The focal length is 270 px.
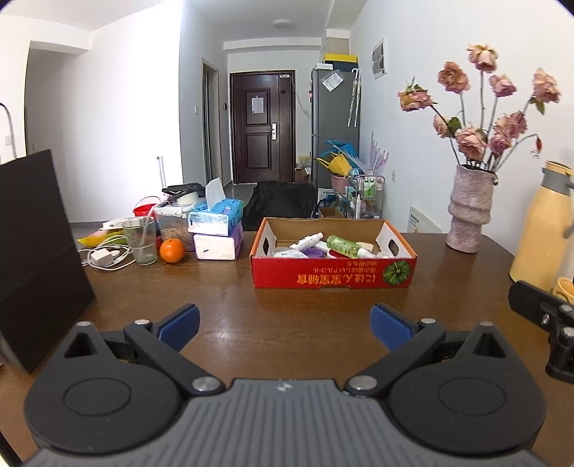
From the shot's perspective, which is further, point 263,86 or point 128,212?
point 263,86

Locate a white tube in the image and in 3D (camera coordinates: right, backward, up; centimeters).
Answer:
[307,241], at (5.1, -63.4, -0.3)

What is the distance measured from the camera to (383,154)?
6.888 ft

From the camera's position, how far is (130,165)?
2.588 m

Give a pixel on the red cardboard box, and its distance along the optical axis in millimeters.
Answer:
(334, 275), 494 millimeters

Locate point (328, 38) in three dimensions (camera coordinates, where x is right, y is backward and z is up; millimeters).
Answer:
(592, -2896, 2768)

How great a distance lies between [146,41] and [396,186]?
2.932 metres

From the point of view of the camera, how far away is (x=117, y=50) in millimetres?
2033

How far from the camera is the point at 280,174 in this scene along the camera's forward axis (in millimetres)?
4734

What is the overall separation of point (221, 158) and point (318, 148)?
1726mm

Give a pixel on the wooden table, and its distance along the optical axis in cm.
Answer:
(215, 287), 51.6 cm

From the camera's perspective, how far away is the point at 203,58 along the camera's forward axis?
2836 millimetres

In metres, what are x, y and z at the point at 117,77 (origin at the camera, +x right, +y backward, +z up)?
(-1.901, -2.171, 1.833)

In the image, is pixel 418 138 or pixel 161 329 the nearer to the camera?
pixel 161 329

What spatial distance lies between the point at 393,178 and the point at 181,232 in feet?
5.573

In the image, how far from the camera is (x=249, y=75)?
4.025 m

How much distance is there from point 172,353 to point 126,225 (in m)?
0.667

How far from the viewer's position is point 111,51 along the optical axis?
202.6 centimetres

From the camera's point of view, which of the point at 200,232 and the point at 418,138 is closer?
the point at 200,232

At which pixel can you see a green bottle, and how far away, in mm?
(346,246), 556 mm

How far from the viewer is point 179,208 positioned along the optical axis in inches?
23.94
